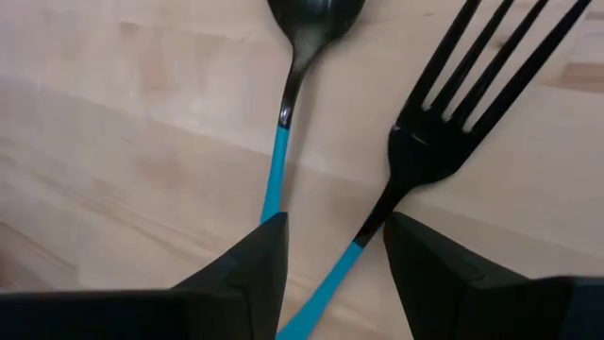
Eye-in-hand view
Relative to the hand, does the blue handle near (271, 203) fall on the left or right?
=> Left
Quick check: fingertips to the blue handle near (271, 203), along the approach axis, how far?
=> 0.7 cm
